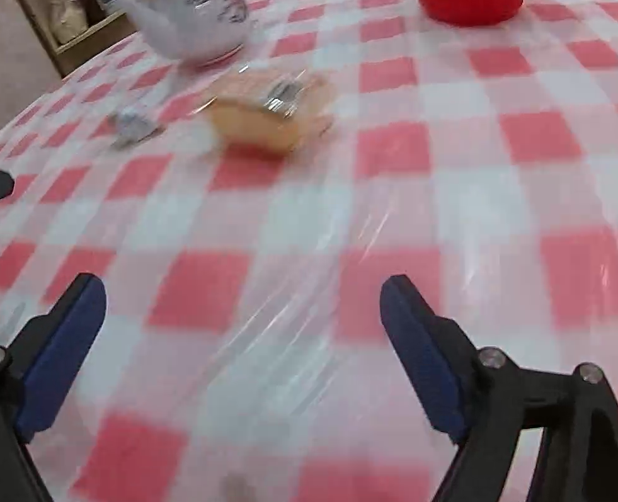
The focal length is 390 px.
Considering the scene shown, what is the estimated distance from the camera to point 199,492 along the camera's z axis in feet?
0.503

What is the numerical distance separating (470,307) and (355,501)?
0.105 meters

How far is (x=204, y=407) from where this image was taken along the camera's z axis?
0.183 meters

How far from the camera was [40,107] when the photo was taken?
24.14 inches

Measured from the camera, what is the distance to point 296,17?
50.6 cm

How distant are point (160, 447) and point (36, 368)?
12.8 cm

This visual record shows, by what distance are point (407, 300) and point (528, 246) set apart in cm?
12.6

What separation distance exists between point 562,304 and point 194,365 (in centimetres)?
19.4

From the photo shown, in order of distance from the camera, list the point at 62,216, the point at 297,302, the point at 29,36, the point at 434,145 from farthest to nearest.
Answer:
1. the point at 29,36
2. the point at 62,216
3. the point at 434,145
4. the point at 297,302

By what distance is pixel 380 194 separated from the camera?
0.807ft

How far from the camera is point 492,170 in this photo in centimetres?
23.2

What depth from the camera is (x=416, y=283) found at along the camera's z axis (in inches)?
7.91

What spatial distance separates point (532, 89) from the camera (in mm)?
270

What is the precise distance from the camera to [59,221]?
0.326 m

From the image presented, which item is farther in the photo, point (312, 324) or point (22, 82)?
point (22, 82)

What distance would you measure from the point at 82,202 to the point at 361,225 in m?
0.274

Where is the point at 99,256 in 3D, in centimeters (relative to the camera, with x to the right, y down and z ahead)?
(-16.5, 0.9, 27.8)

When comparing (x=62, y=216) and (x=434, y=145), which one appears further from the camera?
(x=62, y=216)

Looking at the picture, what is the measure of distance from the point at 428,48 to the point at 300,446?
0.374 m

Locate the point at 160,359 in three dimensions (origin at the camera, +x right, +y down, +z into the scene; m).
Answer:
(-0.082, 0.066, 0.207)

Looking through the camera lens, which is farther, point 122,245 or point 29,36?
point 29,36

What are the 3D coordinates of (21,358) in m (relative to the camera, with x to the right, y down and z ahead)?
(-0.062, 0.028, 0.068)

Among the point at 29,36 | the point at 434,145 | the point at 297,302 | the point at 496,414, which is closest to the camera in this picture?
the point at 496,414
